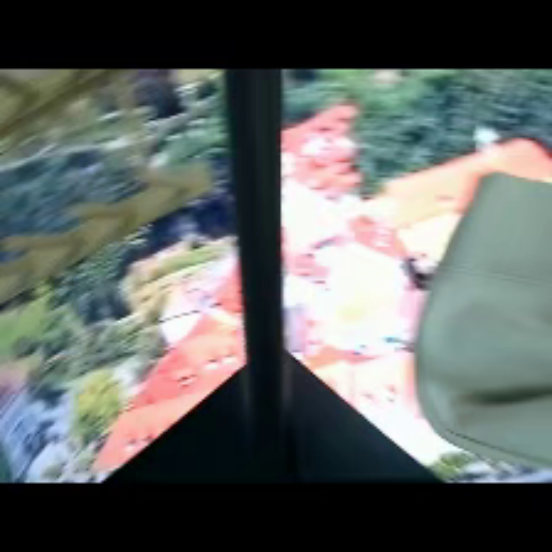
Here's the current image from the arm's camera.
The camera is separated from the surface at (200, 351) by 409 millimeters.
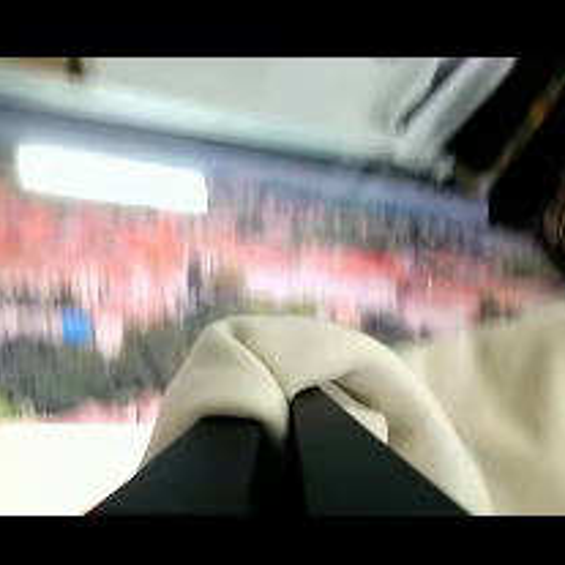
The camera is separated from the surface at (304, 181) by 1110 millimeters.
